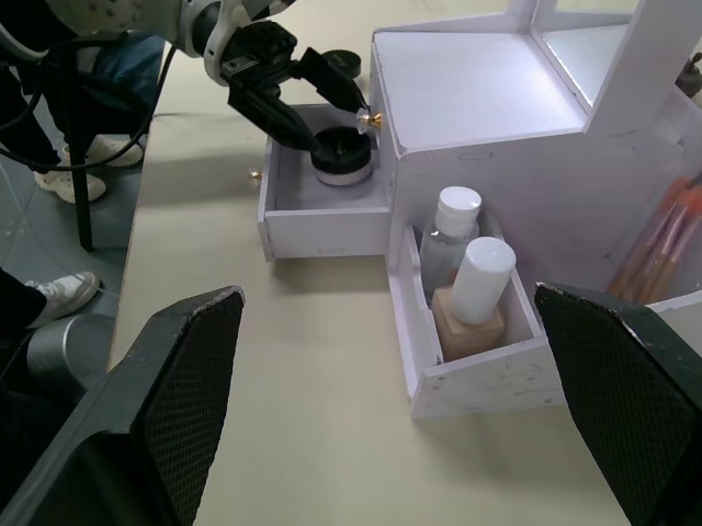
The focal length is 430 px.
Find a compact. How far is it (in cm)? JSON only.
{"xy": [341, 152], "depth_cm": 36.7}
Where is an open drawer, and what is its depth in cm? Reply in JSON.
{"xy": [324, 214], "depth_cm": 30.2}
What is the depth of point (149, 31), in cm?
33.0
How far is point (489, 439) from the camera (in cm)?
26.5
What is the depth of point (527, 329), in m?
0.231
